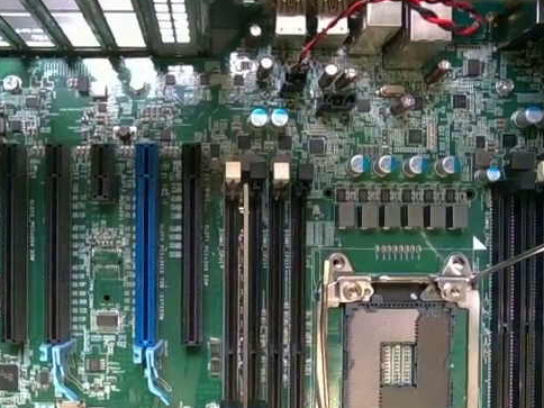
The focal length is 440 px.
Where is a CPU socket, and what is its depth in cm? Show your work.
Location: (400, 356)
Edge pixels: (317, 357), (480, 354)
Size in the image = √((480 − 317)² + (357 − 354)²) = 163 px
Actual size ≈ 7.7 cm
Distance from the camera = focal length × actual size ÷ size in the image = 440 × 7.7 ÷ 163 = 20.8 cm
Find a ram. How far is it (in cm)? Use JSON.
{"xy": [246, 311], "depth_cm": 20.4}
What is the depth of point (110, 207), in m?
0.21
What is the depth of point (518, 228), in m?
0.20
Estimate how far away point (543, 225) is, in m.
0.20
